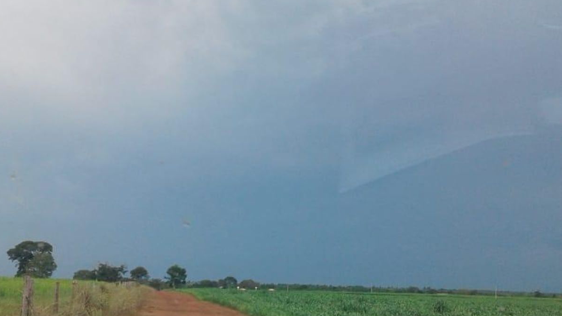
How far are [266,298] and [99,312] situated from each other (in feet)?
97.7

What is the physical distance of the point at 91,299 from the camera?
2303 cm

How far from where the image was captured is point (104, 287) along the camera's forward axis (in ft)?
113

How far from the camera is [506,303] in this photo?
54.2m

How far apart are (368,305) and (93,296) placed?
54.0 feet

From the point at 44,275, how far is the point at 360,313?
159 feet

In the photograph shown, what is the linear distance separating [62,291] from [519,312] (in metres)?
22.7

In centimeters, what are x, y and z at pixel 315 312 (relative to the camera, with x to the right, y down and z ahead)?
(149, 673, 2892)

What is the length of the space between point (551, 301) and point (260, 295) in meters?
36.8

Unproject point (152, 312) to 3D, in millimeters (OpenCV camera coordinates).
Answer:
(-7010, 8383, 35957)

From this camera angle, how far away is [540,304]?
57.3 meters

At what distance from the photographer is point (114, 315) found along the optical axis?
2414 centimetres

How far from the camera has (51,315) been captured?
597 inches

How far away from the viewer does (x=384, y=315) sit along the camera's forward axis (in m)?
26.2

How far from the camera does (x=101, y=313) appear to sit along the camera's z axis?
22.4 meters

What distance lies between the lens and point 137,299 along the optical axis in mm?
38064

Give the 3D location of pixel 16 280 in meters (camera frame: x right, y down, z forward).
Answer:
(-13.61, 6.32, 33.88)
